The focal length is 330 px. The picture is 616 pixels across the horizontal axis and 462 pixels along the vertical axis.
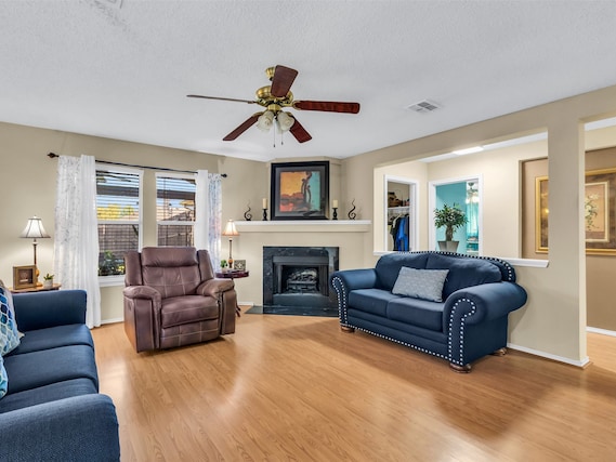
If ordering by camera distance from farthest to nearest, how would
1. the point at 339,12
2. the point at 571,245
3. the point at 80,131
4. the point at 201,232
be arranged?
the point at 201,232 → the point at 80,131 → the point at 571,245 → the point at 339,12

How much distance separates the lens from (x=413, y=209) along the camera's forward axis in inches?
231

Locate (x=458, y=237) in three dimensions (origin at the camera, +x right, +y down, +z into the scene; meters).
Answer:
(2.66, 0.12, 5.97)

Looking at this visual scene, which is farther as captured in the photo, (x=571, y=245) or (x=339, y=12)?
(x=571, y=245)

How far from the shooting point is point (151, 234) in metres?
4.62

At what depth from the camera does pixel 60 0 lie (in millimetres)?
1736

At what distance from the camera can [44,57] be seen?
7.48ft

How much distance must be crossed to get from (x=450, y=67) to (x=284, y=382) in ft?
9.13

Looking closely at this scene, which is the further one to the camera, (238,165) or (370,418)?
(238,165)

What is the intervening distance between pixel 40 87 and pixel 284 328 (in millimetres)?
3480

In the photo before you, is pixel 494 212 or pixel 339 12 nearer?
pixel 339 12

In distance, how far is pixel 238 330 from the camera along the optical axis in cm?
405

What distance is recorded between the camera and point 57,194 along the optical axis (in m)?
3.87

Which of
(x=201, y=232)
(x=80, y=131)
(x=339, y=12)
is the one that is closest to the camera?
(x=339, y=12)

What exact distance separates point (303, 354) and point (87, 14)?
3.12 metres

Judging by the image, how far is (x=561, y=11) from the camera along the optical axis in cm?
194

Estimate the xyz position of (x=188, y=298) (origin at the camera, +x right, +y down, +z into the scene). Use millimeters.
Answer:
(-1337, 752, 3650)

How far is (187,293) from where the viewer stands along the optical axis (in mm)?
3888

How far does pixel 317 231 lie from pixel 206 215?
5.71ft

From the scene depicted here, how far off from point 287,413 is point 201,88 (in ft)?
8.65

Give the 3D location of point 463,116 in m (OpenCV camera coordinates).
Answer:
(1.66, -1.22, 3.60)

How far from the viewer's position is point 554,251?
3240 millimetres

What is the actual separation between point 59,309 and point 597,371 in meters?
4.51
